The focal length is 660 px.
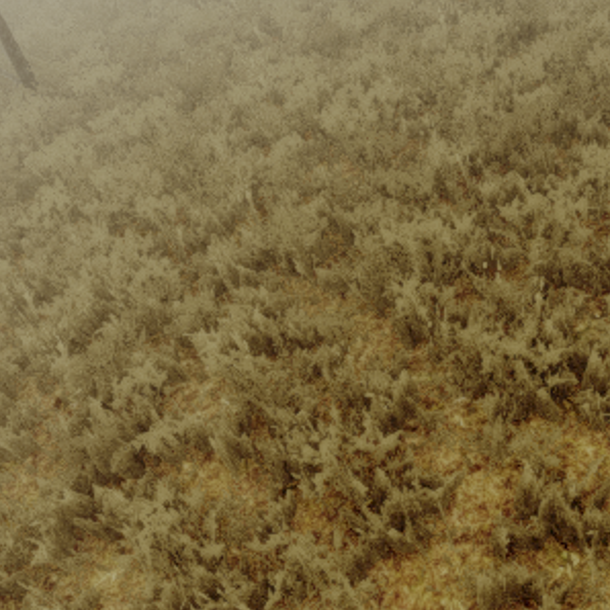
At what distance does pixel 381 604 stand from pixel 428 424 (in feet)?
3.39

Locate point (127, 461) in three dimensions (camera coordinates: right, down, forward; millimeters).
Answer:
(-1043, 934, 4379)

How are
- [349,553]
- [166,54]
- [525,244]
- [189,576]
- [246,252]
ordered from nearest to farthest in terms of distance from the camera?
[349,553], [189,576], [525,244], [246,252], [166,54]

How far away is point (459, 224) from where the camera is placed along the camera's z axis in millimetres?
4487

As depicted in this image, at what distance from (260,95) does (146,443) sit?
15.3 ft

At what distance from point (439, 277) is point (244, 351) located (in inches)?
58.8

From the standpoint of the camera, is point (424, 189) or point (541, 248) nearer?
point (541, 248)

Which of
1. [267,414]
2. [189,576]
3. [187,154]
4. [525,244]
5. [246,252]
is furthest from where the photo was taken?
[187,154]

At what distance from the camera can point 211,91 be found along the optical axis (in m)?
7.98

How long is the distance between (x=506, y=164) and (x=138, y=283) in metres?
3.15

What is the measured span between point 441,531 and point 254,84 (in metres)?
6.09

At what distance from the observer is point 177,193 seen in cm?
613

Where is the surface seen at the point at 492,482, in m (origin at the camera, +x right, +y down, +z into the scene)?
(1.08, 0.99, 3.73)

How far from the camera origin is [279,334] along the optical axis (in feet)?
16.0

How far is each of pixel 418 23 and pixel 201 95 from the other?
2940mm

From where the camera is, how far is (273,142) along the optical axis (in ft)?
22.5

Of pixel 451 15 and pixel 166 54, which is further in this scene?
pixel 166 54

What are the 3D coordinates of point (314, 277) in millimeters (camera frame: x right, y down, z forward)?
(106, -245, 5456)

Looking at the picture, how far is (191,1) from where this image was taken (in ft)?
37.1

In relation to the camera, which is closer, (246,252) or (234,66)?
(246,252)

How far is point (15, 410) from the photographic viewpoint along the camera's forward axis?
5.07 meters

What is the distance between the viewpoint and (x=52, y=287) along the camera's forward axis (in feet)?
20.3

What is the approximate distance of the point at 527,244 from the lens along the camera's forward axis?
4.63 metres
